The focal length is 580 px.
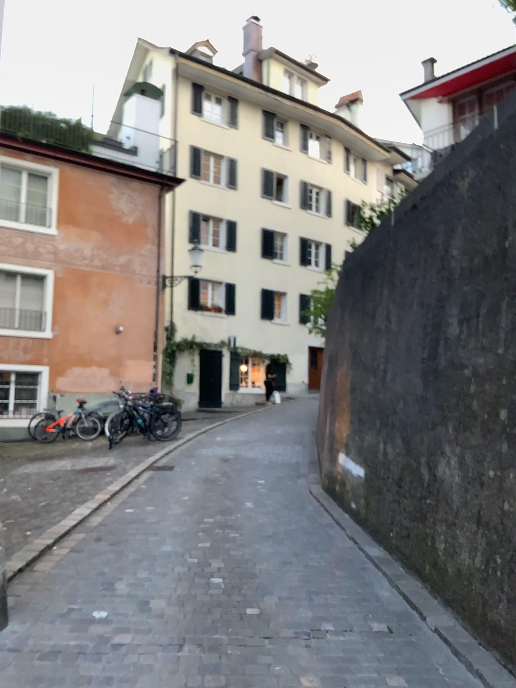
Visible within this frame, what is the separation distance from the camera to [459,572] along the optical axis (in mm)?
3254

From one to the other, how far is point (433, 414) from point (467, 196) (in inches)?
57.4

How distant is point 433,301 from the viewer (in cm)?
414

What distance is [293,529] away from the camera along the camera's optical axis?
4.95 meters

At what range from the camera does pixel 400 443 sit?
4.44m

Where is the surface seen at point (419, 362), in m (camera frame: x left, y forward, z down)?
(-1.19, 4.25, 0.19)

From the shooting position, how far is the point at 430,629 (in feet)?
10.4

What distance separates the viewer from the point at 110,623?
3078 mm

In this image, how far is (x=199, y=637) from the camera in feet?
9.77

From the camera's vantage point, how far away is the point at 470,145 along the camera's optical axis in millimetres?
3771

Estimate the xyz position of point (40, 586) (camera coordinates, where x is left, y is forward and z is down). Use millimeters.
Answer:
(1339, 3576, 1542)

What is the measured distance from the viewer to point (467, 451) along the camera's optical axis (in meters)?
3.40

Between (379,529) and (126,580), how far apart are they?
6.67ft

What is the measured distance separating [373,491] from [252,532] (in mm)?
1072

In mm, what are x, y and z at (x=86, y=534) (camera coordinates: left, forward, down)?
(1388, 4695, 1609)

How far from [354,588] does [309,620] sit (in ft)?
1.97
